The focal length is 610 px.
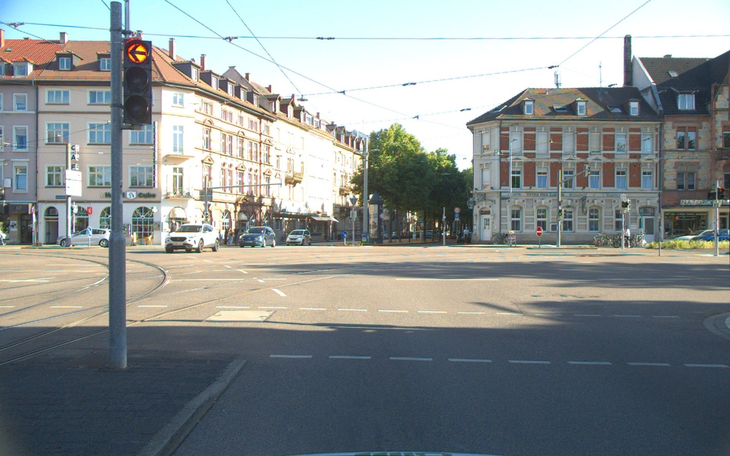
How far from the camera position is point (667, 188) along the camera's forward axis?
191ft

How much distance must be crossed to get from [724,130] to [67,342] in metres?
63.4

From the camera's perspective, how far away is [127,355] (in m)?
6.11

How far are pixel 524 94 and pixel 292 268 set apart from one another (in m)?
47.4

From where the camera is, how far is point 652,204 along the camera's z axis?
191ft

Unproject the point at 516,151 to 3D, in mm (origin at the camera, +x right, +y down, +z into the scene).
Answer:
(13722, -6564, 58045)

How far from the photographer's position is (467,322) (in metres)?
9.56

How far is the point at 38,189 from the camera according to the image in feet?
187

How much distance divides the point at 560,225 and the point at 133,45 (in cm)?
5564

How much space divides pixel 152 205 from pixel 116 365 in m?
54.3

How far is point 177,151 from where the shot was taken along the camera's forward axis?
57.9 metres

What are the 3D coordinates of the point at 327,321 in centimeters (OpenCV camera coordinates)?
(-65, 141, 930)

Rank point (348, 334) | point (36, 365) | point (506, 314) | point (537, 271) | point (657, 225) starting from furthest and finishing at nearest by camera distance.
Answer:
point (657, 225), point (537, 271), point (506, 314), point (348, 334), point (36, 365)

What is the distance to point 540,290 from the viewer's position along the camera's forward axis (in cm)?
1425

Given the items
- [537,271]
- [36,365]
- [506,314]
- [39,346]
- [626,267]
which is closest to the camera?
[36,365]

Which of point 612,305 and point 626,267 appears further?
point 626,267

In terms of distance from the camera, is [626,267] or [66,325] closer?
[66,325]

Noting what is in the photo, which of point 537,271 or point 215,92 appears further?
point 215,92

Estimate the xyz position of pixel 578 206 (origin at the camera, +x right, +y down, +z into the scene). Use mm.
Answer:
(19572, -1592, 57938)

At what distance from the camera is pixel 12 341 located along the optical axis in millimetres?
7636

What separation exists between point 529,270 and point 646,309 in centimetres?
828

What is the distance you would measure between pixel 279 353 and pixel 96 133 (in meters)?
56.5

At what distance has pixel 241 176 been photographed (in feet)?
227
